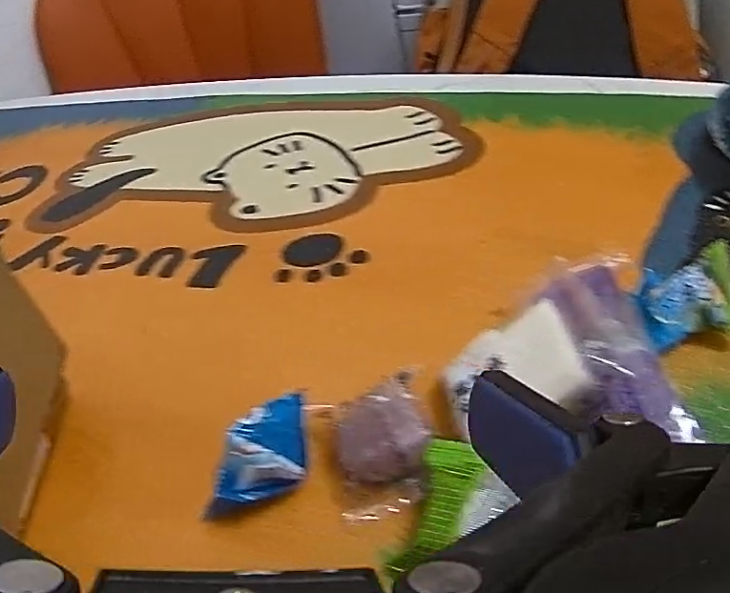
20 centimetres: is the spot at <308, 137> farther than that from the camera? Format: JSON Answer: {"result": true}
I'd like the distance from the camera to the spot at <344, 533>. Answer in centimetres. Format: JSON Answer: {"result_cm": 26.9}
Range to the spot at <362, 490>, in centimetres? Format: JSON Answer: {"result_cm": 27.5}
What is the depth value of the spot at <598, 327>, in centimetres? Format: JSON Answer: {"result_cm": 26.8}
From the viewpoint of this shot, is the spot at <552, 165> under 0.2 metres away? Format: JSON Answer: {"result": false}
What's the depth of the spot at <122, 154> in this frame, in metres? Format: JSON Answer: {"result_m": 0.562}
